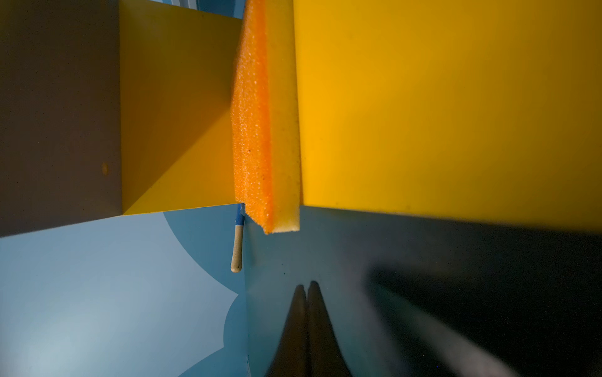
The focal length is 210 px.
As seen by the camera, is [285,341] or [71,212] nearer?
[285,341]

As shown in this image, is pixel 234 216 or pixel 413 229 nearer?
pixel 413 229

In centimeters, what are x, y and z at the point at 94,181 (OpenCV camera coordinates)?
(-14.8, 0.6, 15.0)

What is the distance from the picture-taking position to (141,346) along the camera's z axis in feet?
1.68

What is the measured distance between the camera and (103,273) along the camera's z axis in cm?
48.9

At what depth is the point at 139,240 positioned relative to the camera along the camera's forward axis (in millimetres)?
516

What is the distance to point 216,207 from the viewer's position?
0.58 m

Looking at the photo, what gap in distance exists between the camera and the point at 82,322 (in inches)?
18.68

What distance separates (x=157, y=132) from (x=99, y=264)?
19.64 inches

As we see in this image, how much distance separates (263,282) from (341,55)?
29.8cm

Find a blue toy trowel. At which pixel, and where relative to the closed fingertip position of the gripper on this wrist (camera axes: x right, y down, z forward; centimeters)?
(236,248), offset (-14.0, 10.0, 35.5)

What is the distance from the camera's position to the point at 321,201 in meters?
0.09

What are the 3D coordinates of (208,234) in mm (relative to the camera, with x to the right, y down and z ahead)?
(-256, 155, 570)

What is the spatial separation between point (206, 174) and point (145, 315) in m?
0.53

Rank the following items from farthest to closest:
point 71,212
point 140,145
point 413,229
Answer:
point 140,145 > point 71,212 > point 413,229

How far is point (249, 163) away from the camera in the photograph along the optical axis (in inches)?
4.92

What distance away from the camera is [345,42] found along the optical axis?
6.1 cm

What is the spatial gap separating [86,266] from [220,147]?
1.748ft
